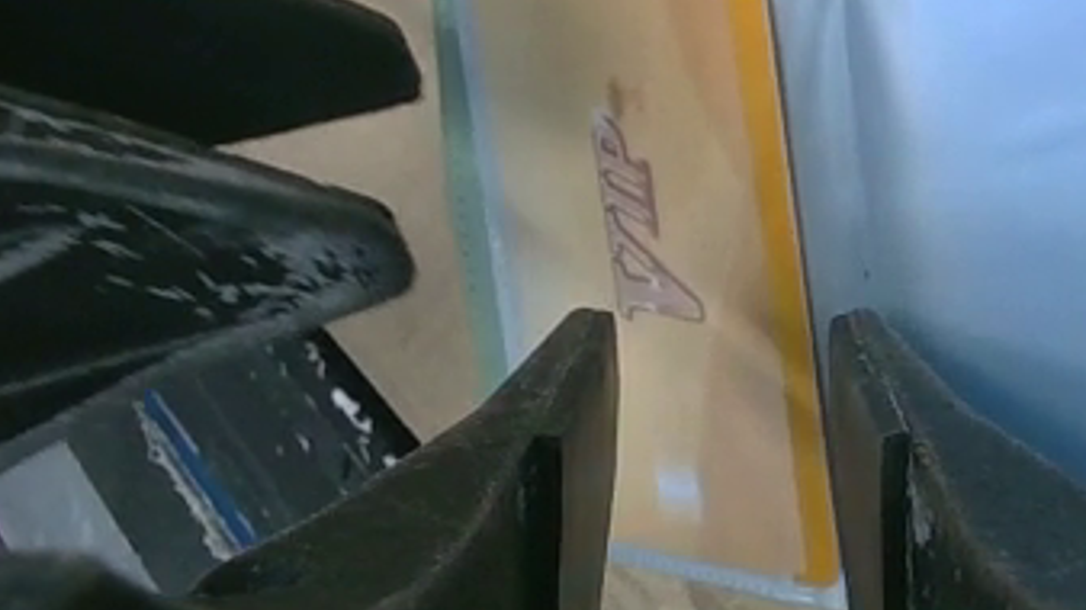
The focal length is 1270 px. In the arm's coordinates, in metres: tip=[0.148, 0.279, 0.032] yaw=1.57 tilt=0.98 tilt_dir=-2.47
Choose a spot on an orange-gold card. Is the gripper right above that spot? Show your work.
Orange-gold card: pixel (640, 200)
Spot straight below the gripper: (790, 312)
Offset right in the picture ≈ -0.024 m
Offset up in the picture ≈ 0.012 m
Picture right, in the arm's axes = (cos(yaw), sin(yaw)) = (cos(1.57), sin(1.57)) = (0.001, 1.000)
Picture up, in the arm's axes = (-sin(yaw), cos(yaw)) = (-1.000, 0.001)
Move = offset right × picture right + offset up × picture up = -0.024 × (0.001, 1.000) + 0.012 × (-1.000, 0.001) = (-0.012, -0.024) m
Goal = tip + move = (0.148, 0.279) + (-0.012, -0.024) = (0.136, 0.255) m
Distance to move = √((-0.012)² + (-0.024)²) = 0.027 m
Lined up (within 0.02 m)? 0.027 ≥ 0.02, so no
